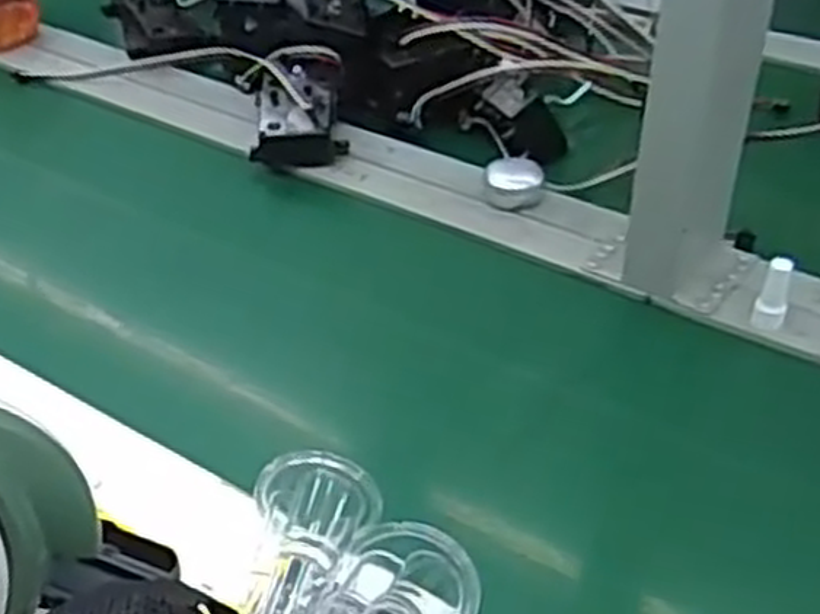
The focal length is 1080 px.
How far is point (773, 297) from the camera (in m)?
0.711
